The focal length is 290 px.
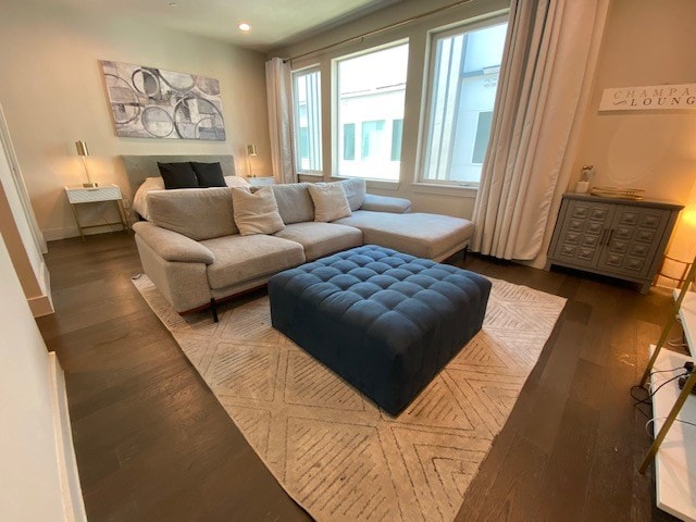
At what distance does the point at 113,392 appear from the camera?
4.56 feet

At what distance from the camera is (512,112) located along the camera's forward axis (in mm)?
2668

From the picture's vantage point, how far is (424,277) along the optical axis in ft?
5.34

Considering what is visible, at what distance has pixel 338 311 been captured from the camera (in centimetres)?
136

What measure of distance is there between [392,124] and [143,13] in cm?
321

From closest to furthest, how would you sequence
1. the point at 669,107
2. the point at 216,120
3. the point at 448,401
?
the point at 448,401 < the point at 669,107 < the point at 216,120

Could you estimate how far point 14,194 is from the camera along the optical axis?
2.33 m

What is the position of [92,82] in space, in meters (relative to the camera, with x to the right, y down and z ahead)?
(-3.09, -2.17, 3.54)

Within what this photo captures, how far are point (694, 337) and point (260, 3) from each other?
14.4ft

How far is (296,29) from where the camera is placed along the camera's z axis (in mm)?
3967

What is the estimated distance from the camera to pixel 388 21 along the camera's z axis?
11.0 ft

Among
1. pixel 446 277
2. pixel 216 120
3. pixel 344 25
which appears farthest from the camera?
pixel 216 120

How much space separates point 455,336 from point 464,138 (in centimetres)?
262

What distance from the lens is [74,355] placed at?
5.35ft

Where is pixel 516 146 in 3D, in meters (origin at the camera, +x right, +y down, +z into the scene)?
(1.55, -1.06, 2.69)

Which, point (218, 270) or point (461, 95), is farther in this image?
point (461, 95)

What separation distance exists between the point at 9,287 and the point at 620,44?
4.09m

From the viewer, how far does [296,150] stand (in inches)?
199

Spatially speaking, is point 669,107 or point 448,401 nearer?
point 448,401

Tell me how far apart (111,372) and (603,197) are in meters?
3.62

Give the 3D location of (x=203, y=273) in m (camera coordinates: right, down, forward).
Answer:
(-0.90, 0.08, 1.82)

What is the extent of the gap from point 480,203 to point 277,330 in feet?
7.91

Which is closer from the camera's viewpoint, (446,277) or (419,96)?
(446,277)
